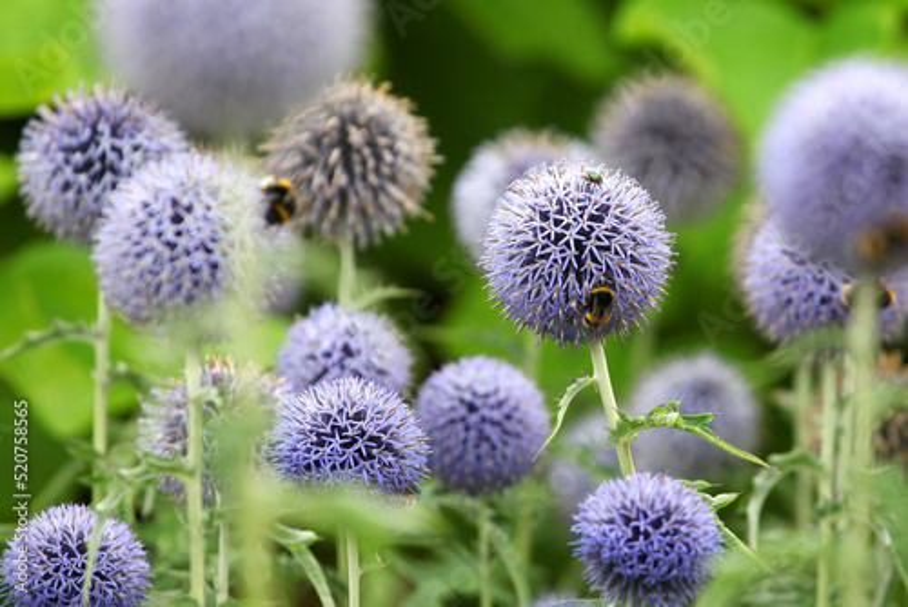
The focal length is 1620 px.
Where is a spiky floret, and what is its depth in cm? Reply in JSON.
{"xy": [576, 251], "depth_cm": 36.5}
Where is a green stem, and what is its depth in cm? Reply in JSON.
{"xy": [100, 397], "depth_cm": 42.3}
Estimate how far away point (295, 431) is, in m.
0.365
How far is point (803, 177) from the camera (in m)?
0.363
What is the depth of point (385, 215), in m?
0.461
